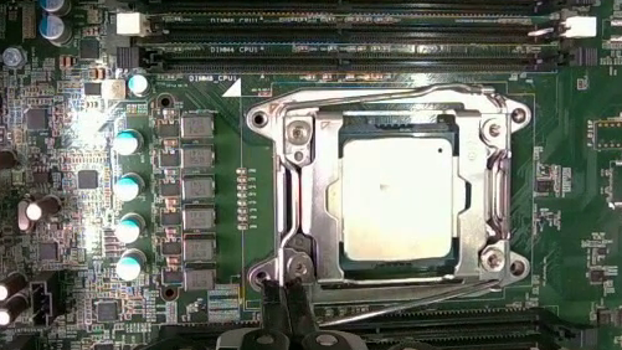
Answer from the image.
Q: If the arm adds an item to the left end of the row formed by the cpu and the metal-framed socket, which one does it go next to, the metal-framed socket or the cpu?
A: The metal-framed socket.
Q: If the metal-framed socket were nudged slightly to the right in the image, would the gap between it and the cpu in the photo shrink?
A: Yes.
Q: In a per-half count of items, which half's total, left or right, does the capacitors not add to?
A: Right.
